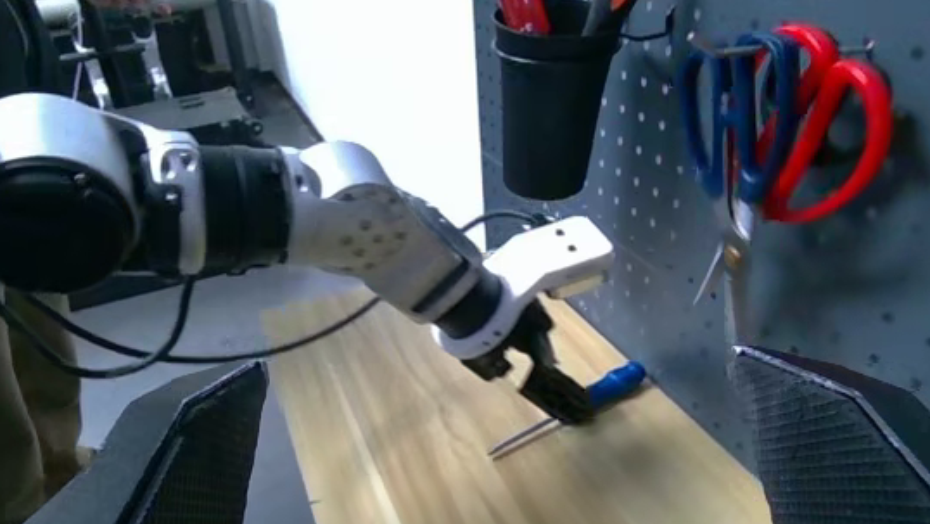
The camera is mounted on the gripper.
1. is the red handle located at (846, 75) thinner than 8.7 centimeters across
Yes
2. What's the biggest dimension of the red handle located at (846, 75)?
Approximately 7.8 centimeters
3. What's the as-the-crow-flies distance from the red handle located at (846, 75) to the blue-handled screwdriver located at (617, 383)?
Approximately 30.7 centimeters
